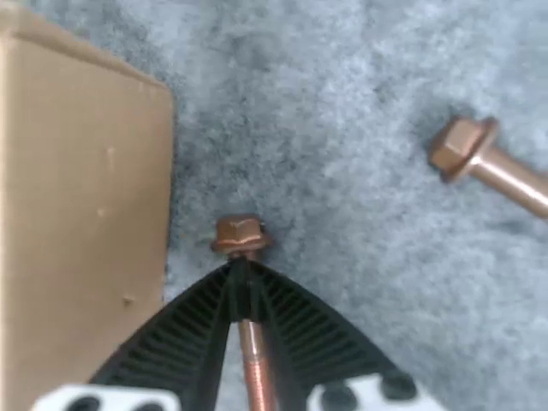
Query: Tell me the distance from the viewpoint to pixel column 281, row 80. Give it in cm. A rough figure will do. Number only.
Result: 12
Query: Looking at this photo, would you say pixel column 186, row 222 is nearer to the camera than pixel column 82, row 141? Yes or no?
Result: no
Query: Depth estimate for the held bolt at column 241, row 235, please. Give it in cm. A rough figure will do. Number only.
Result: 11
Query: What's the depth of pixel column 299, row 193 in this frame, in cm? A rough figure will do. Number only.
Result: 12
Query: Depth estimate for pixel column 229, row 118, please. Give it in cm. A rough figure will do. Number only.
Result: 12
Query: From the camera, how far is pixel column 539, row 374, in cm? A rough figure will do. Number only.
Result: 11
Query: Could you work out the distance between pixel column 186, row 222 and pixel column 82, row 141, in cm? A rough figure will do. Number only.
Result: 5
